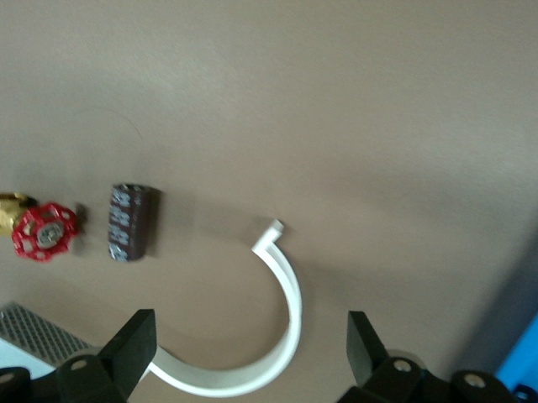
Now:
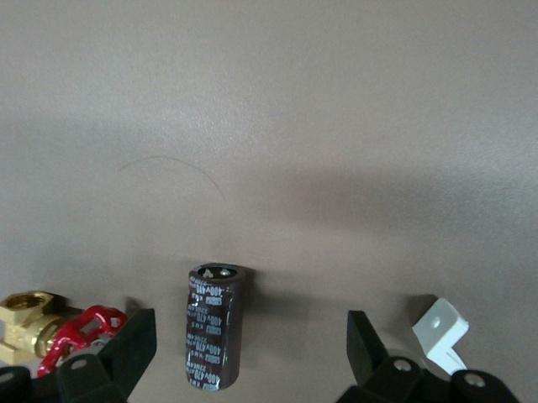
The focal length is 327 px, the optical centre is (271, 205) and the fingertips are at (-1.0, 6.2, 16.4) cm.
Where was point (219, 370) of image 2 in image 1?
[128, 249]
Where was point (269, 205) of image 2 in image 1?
[172, 148]
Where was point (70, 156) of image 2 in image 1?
[41, 101]
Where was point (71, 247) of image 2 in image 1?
[40, 164]
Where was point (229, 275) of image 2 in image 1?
[139, 190]
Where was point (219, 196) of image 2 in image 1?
[139, 139]
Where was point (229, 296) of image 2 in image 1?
[136, 202]
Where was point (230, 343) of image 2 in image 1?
[137, 233]
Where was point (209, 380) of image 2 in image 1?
[121, 255]
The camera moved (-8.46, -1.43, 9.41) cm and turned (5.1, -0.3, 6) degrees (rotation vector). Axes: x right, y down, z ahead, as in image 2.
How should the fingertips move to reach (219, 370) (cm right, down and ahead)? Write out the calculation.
Same point in image 1: (128, 249)
Lens distortion: small
Without the rotation = (128, 249) rotated by (-5.1, 0.3, -6) degrees = (134, 294)
Parallax in x = 134 - 219 = -85 px
Pixels from centre = 134 - 271 = -137 px
Depth = (focal length × move right - pixels from centre × move ahead) / parallax = (327 × (-8.46) - (-137) × 9.41) / (-85) = (-2766.42 - (-1289.17)) / (-85) = -1477.25 / (-85) = 17.4 cm
Right of the camera = (x - centre x) × depth / focal length = (219 - 271) × 17.4 / 327 = -2.8 cm
Down from the camera = (y - centre y) × depth / focal length = (370 - 205) × 17.4 / 327 = 8.8 cm
Offset = (right, down, depth) - fingertips = (-2.8, 8.8, 17.4) - (-1.0, 6.2, 16.4) = (-1.8, 2.6, 1.0) cm
Between the fingers? no
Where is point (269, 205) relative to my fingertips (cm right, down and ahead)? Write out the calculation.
Same point in image 1: (172, 148)
Lens distortion: small
Without the rotation = (172, 148) rotated by (-5.1, 0.3, -6) degrees = (171, 188)
Parallax in x = 171 - 269 = -98 px
Pixels from centre = 171 - 271 = -100 px
Depth = (focal length × move right - pixels from centre × move ahead) / parallax = (327 × (-8.46) - (-100) × 9.41) / (-98) = (-2766.42 - (-941)) / (-98) = -1825.42 / (-98) = 18.6 cm
Right of the camera = (x - centre x) × depth / focal length = (269 - 271) × 18.6 / 327 = -0.1 cm
Down from the camera = (y - centre y) × depth / focal length = (205 - 205) × 18.6 / 327 = 0.0 cm
Offset = (right, down, depth) - fingertips = (-0.1, 0.0, 18.6) - (-1.0, 6.2, 16.4) = (0.9, -6.2, 2.2) cm
Between the fingers? no
